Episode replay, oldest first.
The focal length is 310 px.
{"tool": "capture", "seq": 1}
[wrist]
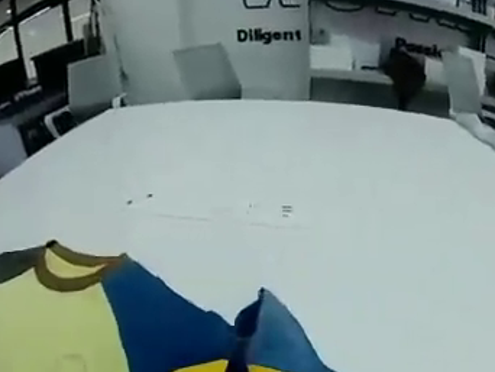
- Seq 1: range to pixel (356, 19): 81.6 in
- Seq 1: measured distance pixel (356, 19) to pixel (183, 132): 83.0 in
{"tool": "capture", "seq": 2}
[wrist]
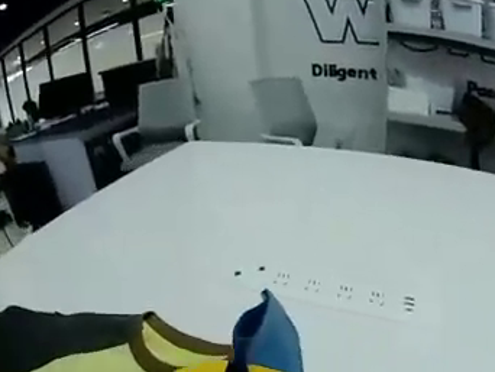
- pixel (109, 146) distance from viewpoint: 80.3 in
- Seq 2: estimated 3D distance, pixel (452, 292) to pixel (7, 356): 22.8 in
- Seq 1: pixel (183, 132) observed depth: 27.2 in
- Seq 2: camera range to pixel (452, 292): 12.6 in
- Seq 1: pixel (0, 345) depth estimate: 7.9 in
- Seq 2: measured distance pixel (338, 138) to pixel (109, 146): 70.6 in
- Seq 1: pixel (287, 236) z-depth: 13.5 in
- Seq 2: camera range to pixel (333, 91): 92.5 in
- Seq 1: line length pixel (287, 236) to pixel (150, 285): 6.4 in
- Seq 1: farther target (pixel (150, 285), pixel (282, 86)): pixel (282, 86)
